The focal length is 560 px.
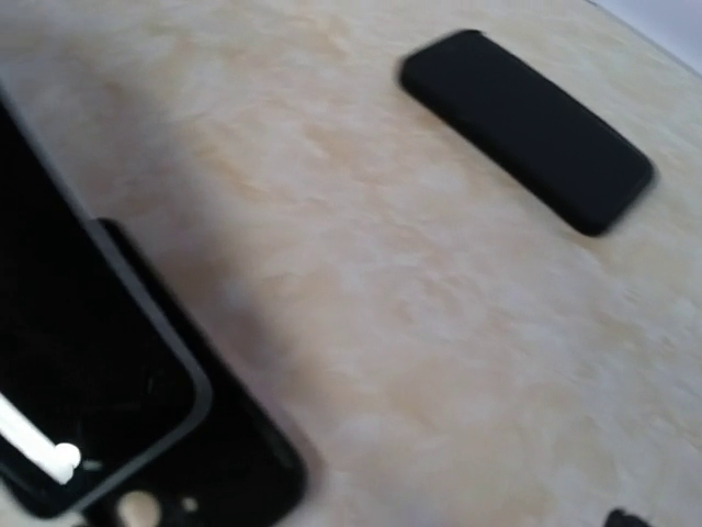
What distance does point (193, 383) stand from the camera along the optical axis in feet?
0.533

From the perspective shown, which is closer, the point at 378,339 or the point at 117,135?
the point at 378,339

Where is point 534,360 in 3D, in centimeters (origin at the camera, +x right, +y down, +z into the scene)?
(8.2, 4.2, 23.4)

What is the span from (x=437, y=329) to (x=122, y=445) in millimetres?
136

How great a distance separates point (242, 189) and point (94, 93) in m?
0.114

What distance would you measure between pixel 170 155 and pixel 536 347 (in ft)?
0.655

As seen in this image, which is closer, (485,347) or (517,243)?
(485,347)

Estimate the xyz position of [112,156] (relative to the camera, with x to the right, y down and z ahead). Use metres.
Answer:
(-0.119, -0.055, 0.272)

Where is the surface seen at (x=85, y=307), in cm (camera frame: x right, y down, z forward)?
(-7.6, 1.3, 15.5)

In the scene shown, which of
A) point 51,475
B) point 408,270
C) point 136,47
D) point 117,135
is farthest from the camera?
point 136,47

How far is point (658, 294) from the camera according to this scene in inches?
10.20

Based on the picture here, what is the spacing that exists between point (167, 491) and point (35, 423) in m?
0.061

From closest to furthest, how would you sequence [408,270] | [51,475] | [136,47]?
1. [51,475]
2. [408,270]
3. [136,47]

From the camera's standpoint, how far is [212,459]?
196mm

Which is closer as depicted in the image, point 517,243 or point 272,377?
point 272,377

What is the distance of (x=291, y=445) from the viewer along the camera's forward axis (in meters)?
0.202

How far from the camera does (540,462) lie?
0.690 feet

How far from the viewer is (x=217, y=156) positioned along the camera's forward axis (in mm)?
277

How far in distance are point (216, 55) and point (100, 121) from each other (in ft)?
0.267

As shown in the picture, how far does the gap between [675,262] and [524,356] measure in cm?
11.1

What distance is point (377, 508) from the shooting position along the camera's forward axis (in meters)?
0.196

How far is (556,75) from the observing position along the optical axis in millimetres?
343

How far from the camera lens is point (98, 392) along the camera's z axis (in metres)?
0.154
